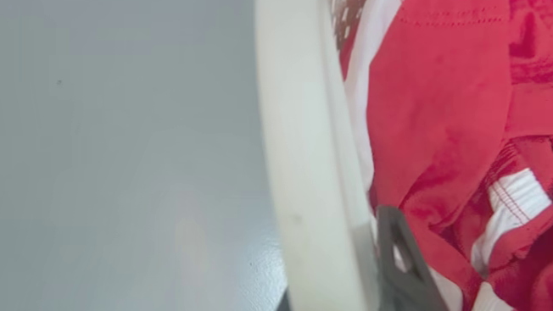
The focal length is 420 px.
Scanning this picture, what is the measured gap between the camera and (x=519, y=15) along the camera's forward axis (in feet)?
0.550

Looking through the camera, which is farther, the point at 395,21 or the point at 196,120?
the point at 196,120

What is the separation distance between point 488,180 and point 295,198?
0.146m

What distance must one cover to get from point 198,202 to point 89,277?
0.070 m

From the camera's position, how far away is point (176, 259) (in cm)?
24.1

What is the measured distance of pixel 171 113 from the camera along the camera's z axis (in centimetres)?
24.1

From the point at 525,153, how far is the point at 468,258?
0.058m

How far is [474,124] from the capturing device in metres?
0.160

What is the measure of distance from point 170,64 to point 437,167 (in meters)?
0.154

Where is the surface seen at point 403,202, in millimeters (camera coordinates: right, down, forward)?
(55, 20, 175)

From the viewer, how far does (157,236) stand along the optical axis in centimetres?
24.2

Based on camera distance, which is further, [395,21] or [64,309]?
[64,309]

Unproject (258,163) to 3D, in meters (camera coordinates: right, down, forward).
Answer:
(-0.009, 0.004, 0.234)

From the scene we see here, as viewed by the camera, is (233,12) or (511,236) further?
(233,12)

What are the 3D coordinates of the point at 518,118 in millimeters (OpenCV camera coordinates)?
(103, -16, 162)

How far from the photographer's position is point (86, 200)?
246 millimetres

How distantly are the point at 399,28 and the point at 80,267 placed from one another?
0.206 metres

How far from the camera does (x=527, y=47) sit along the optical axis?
0.168m

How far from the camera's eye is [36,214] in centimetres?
24.9

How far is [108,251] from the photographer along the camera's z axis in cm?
24.5
